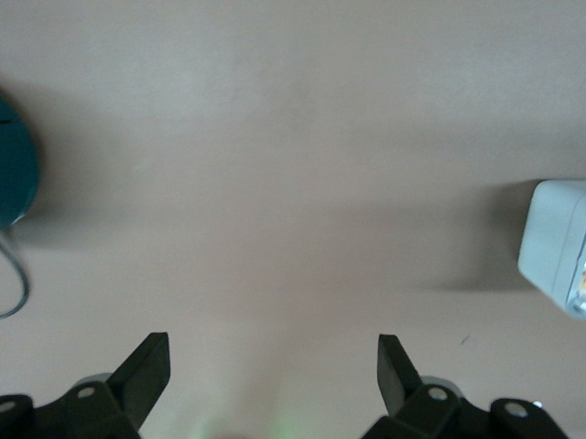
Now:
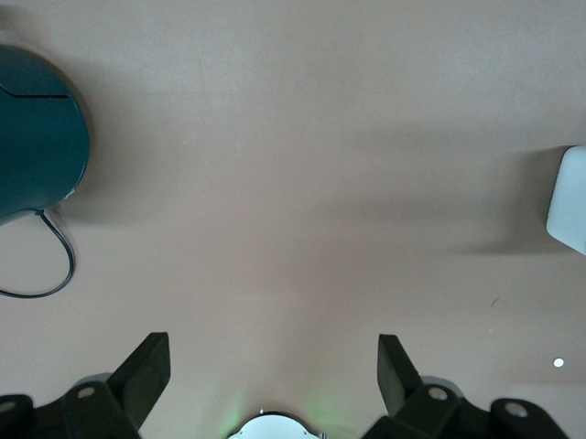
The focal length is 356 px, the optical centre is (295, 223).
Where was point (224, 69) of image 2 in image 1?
[174, 94]
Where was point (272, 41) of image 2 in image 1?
[222, 66]
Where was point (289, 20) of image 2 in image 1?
[240, 45]
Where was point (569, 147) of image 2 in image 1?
[540, 181]
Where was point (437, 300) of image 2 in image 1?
[403, 336]
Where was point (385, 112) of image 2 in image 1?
[342, 140]
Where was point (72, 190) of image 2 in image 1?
[22, 214]
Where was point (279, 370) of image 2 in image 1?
[240, 402]
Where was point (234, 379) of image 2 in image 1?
[194, 408]
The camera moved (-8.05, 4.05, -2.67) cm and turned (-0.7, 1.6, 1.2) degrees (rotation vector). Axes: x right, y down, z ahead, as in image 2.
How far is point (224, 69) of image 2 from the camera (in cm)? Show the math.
In image 1: (174, 94)
Lens distortion: small
Without the rotation = (174, 94) rotated by (0.7, -1.6, -1.2) degrees = (159, 90)
Parallax in x = 159 - 224 = -65 px
Pixels from centre = 159 - 295 = -136 px
Depth = (focal length * move right - pixels from centre * move ahead) / parallax = (356 * (-8.05) - (-136) * (-2.67)) / (-65) = (-2865.8 - 363.12) / (-65) = -3228.92 / (-65) = 49.7 cm
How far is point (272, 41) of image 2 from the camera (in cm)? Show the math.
In image 1: (222, 66)
Lens distortion: small
Without the rotation = (222, 66) rotated by (0.7, -1.6, -1.2) degrees = (208, 61)
Parallax in x = 208 - 272 = -64 px
Pixels from centre = 208 - 295 = -87 px
Depth = (focal length * move right - pixels from centre * move ahead) / parallax = (356 * (-8.05) - (-87) * (-2.67)) / (-64) = (-2865.8 - 232.29) / (-64) = -3098.09 / (-64) = 48.4 cm
